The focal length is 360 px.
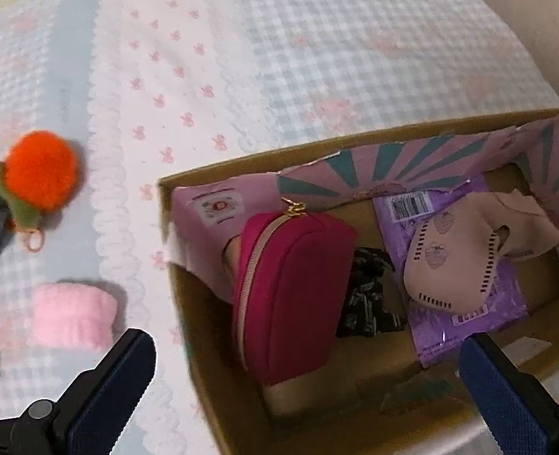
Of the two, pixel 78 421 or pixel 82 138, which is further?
pixel 82 138

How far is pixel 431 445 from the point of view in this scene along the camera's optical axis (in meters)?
0.125

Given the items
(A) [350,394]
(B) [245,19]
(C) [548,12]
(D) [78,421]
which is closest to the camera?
(D) [78,421]

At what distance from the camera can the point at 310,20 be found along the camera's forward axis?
325mm

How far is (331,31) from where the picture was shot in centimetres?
32.0

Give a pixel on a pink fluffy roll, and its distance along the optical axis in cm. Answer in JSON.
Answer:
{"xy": [73, 314], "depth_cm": 20.6}

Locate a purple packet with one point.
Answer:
[469,321]

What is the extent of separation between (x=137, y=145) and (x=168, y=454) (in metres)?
0.235

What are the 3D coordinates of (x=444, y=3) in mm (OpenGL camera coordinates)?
(198, 283, -350)

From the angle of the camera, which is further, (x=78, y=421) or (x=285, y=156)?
(x=285, y=156)

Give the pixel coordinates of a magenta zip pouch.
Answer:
(290, 295)

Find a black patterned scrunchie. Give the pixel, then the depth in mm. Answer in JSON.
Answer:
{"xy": [367, 299], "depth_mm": 218}

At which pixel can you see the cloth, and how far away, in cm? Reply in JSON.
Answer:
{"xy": [308, 47], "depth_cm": 31.1}

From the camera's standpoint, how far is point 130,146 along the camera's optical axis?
0.274m

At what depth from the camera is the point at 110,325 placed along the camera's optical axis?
22.6 centimetres

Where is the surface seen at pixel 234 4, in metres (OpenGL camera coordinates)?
(-0.053, 0.239, -0.332)

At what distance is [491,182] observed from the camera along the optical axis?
26.0 cm

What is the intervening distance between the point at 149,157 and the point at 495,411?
0.904 feet

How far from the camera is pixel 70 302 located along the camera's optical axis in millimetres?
209

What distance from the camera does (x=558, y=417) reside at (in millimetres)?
55

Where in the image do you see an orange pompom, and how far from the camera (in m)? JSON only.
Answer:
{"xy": [41, 168], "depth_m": 0.226}

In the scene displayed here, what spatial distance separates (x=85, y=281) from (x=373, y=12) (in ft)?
1.249

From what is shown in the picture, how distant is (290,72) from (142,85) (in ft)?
0.442
